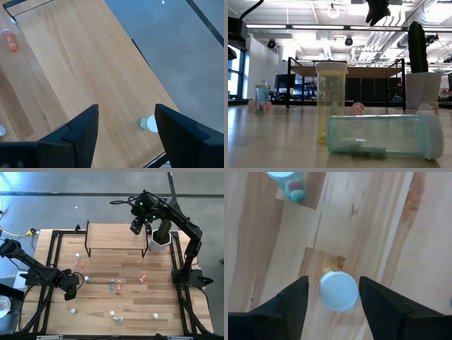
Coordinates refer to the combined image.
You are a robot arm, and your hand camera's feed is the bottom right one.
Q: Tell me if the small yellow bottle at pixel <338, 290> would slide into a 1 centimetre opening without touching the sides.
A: No.
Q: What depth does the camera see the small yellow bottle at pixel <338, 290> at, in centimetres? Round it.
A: Approx. 10 centimetres.
